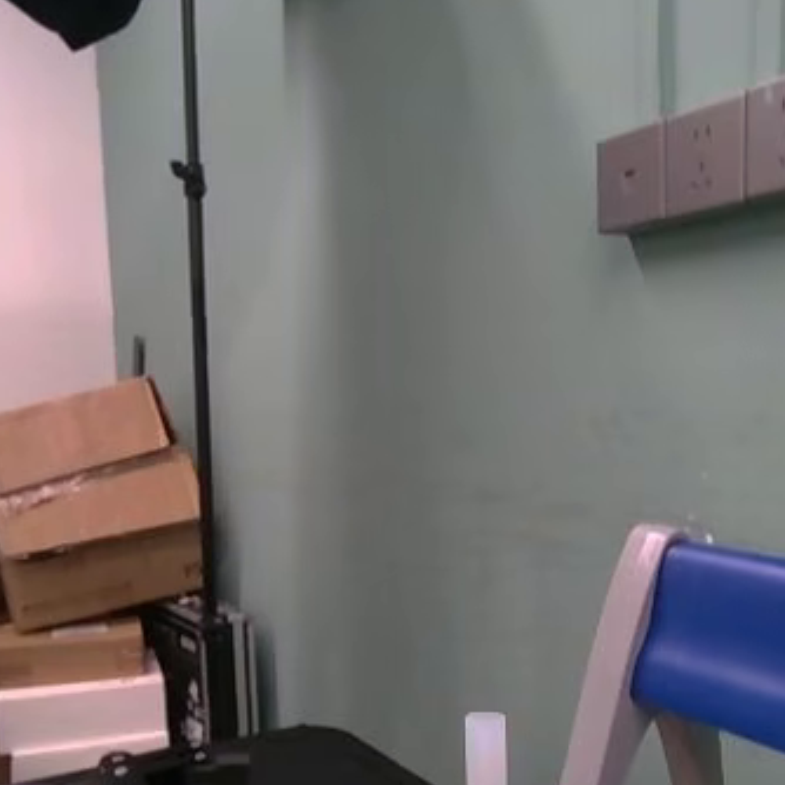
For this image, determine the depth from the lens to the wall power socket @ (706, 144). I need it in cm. 77.5
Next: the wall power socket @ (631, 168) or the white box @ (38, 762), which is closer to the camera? wall power socket
